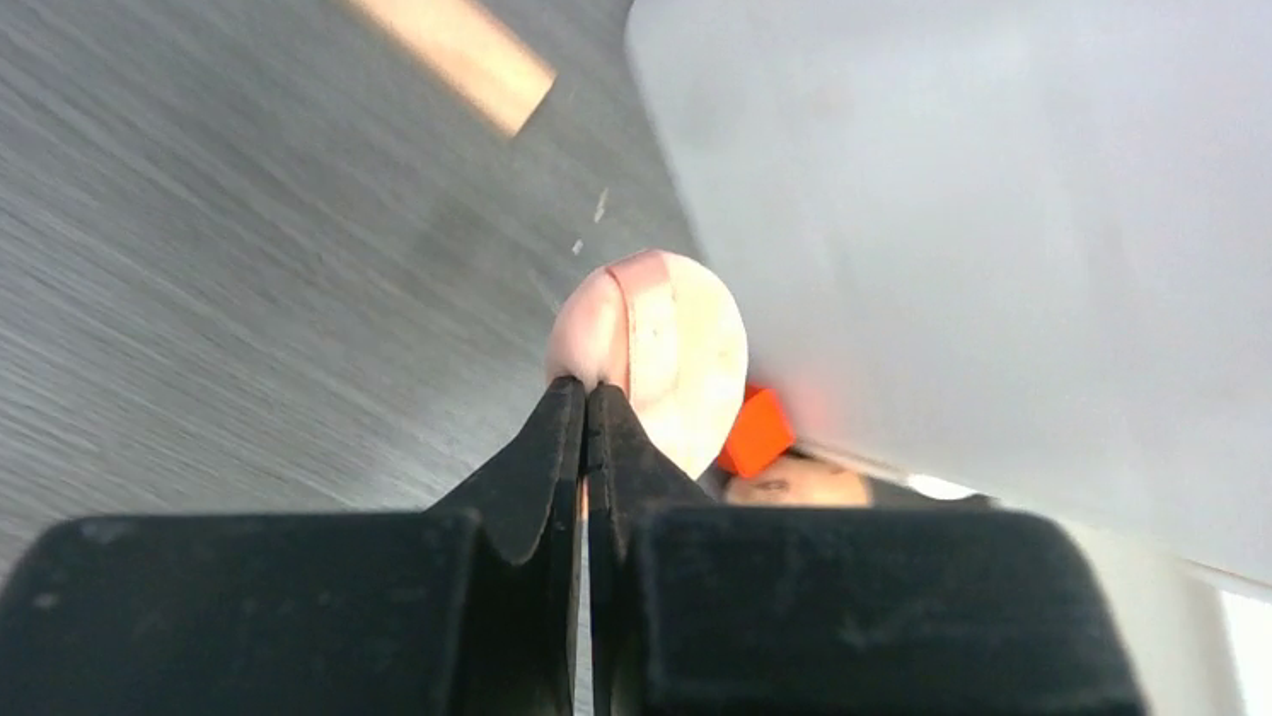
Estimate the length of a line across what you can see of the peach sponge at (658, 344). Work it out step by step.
Real size ≈ 4.3 cm
Edges: (577, 287), (740, 402)
Apparent size = √((740 − 577)² + (402 − 287)²) = 199 px
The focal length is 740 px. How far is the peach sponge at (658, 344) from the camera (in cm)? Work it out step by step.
Distance from the camera = focal length × real size ÷ apparent size = 740 × 4.3 ÷ 199 = 16.0 cm
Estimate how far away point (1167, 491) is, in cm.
15.6
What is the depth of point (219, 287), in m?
0.222
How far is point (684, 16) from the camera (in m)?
0.233
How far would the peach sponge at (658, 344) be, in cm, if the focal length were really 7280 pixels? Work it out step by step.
Distance from the camera = focal length × real size ÷ apparent size = 7280 × 4.3 ÷ 199 = 157.3 cm
